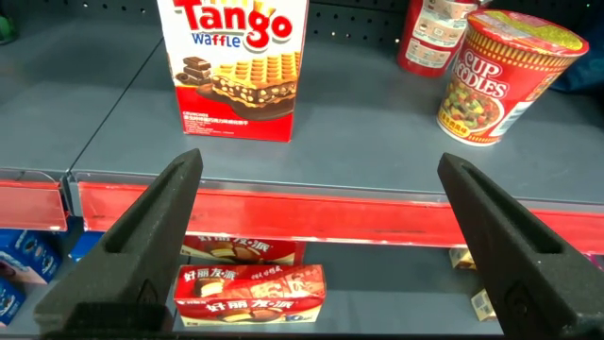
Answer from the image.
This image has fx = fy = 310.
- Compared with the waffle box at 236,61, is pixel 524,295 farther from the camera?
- no
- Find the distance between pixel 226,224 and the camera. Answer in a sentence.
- In this image, the depth of pixel 226,224 is roughly 0.262 meters.
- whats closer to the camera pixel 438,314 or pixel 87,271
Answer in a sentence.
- Comparing pixel 438,314 and pixel 87,271, the smaller distance from the camera belongs to pixel 87,271.
